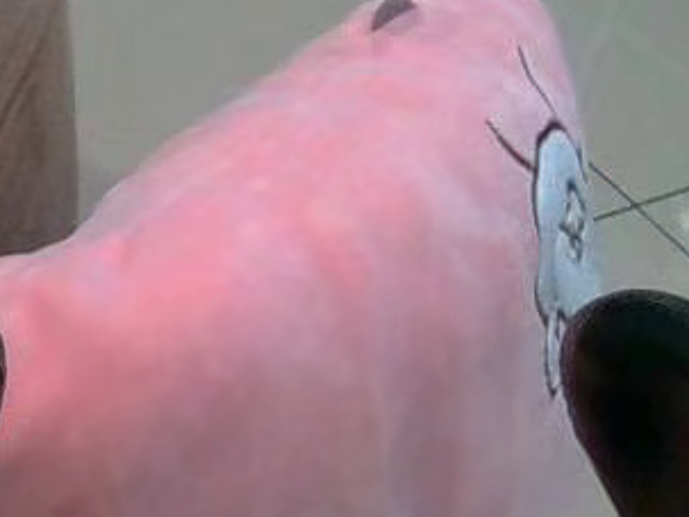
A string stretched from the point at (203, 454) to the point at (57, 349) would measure 3.0 cm.
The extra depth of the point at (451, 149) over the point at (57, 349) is 9.7 cm.
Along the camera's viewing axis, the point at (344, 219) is 18.1 cm out.
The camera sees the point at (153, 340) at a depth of 13.3 cm.
